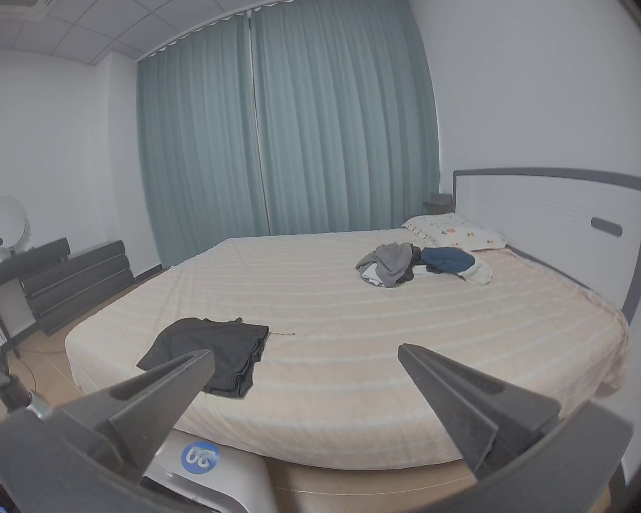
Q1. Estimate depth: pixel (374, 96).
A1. roughly 1.50m

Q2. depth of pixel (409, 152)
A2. roughly 1.67m

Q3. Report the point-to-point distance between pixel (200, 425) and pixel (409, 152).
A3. roughly 2.17m

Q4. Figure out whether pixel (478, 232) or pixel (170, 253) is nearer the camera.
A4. pixel (478, 232)

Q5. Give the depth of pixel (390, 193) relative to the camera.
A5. roughly 1.80m

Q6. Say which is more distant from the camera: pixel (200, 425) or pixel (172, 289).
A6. pixel (172, 289)

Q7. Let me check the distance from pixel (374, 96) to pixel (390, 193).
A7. roughly 0.91m

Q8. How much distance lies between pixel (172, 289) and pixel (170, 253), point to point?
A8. roughly 1.85m

